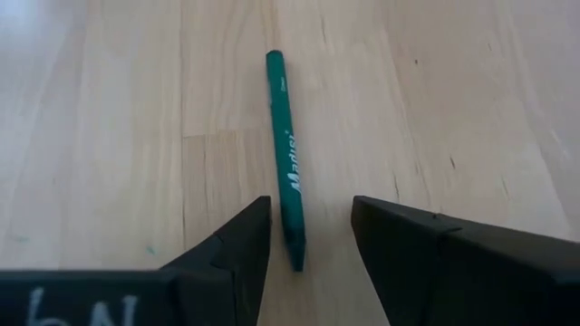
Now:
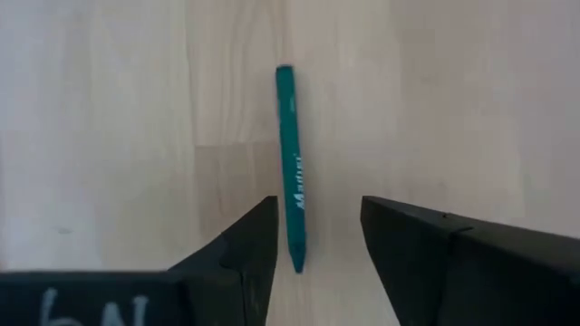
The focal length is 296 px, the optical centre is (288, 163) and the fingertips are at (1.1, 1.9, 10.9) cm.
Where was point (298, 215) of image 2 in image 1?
[293, 195]
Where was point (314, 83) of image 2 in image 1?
[304, 72]
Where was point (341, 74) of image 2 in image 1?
[332, 59]
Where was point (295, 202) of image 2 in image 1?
[290, 182]
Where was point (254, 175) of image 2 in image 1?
[244, 161]
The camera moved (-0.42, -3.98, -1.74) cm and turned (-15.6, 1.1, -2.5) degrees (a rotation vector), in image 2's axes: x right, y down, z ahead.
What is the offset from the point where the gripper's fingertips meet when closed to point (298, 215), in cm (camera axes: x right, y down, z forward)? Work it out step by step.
In image 1: (293, 195)
Lens distortion: small
Without the rotation = (293, 195) rotated by (15.6, -1.1, 2.5) degrees = (288, 114)
Shift in y = 114 - 215 = -101 px
Pixels from centre = 114 - 163 = -49 px
Depth = (focal length · move down - pixels from centre · move ahead) / shift = (296 · (-3.98) - (-49) · (-1.74)) / (-101) = (-1178.08 - 85.26) / (-101) = -1263.34 / (-101) = 12.5 cm
Right of the camera = (x - centre x) · depth / focal length = (298 - 288) · 12.5 / 296 = 0.4 cm
Down from the camera = (y - centre y) · depth / focal length = (215 - 163) · 12.5 / 296 = 2.2 cm
From the fingertips = (right, down, depth) - fingertips = (0.4, 2.2, 12.5) - (1.1, 1.9, 10.9) = (-0.7, 0.3, 1.6) cm
Would the fingertips close on that exact spot? maybe
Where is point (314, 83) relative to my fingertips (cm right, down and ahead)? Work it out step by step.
In image 1: (304, 72)
Lens distortion: small
Without the rotation = (304, 72) rotated by (15.6, -1.1, 2.5) degrees = (306, -26)
Shift in y = -26 - 83 = -109 px
Pixels from centre = -26 - 163 = -189 px
Depth = (focal length · move down - pixels from centre · move ahead) / shift = (296 · (-3.98) - (-189) · (-1.74)) / (-109) = (-1178.08 - 328.86) / (-109) = -1506.94 / (-109) = 13.8 cm
Right of the camera = (x - centre x) · depth / focal length = (314 - 288) · 13.8 / 296 = 1.2 cm
Down from the camera = (y - centre y) · depth / focal length = (83 - 163) · 13.8 / 296 = -3.7 cm
From the fingertips = (right, down, depth) - fingertips = (1.2, -3.7, 13.8) - (1.1, 1.9, 10.9) = (0.1, -5.6, 2.9) cm
Would the fingertips close on that exact spot? no
